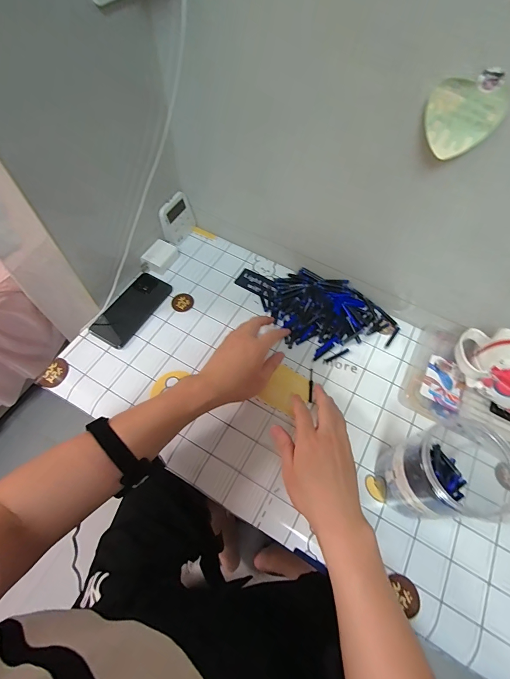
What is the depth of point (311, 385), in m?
0.53
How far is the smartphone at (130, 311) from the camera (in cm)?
58.1
